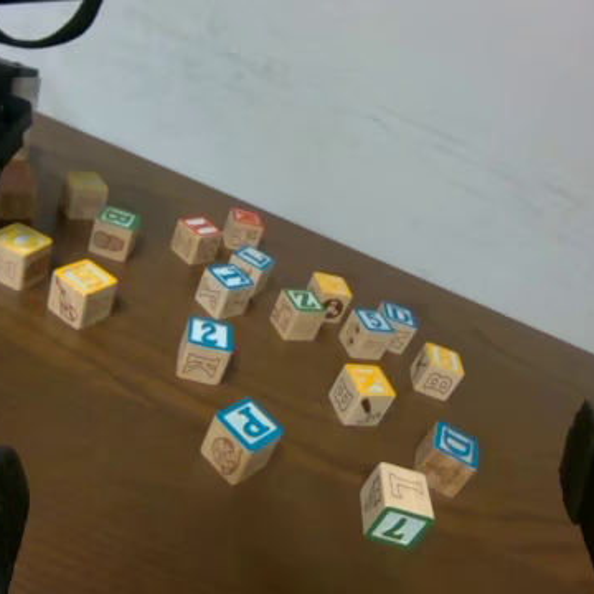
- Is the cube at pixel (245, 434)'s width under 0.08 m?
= yes
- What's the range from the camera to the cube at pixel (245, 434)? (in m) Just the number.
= 0.29
